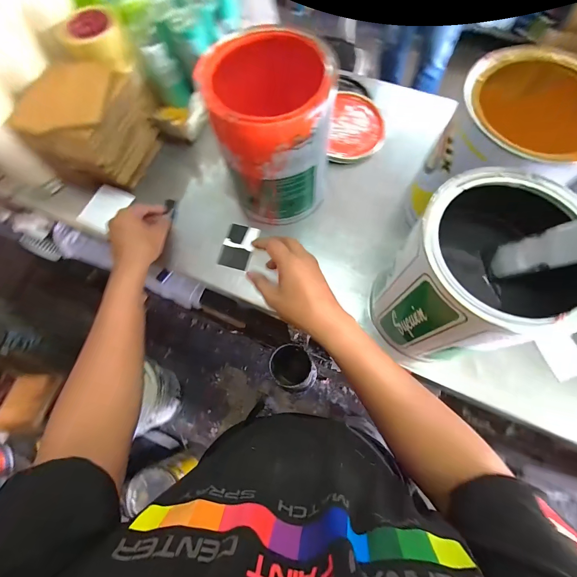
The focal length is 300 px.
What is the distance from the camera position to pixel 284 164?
15.23 inches

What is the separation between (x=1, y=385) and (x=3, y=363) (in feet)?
0.264

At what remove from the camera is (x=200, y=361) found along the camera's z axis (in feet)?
4.668

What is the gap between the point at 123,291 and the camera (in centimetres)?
39.5

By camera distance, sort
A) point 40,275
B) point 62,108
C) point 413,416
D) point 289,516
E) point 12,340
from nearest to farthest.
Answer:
point 289,516 < point 413,416 < point 62,108 < point 12,340 < point 40,275

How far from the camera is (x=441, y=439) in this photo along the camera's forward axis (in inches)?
12.13

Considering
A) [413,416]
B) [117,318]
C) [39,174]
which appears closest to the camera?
[413,416]

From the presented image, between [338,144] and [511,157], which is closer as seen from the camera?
[511,157]

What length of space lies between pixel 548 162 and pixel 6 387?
58.70 inches

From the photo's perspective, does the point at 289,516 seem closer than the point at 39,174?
Yes

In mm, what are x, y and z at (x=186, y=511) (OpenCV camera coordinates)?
(-77, 167, 226)

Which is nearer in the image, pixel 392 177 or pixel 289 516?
pixel 289 516

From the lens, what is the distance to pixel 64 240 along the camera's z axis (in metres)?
0.864

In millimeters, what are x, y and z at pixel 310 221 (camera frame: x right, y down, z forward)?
(39, -116, 521)

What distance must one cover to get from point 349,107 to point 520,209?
1.183 ft

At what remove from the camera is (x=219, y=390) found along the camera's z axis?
137.4cm

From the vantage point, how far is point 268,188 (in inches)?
17.13

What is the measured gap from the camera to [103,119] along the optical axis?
0.456 metres

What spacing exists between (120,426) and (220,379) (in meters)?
1.068

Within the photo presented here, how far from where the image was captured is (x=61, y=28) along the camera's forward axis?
484 millimetres

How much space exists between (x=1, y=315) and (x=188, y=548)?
1761 millimetres

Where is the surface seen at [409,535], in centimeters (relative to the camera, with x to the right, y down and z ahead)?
(8.3, 16.9, 20.7)

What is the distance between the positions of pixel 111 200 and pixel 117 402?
0.407 m
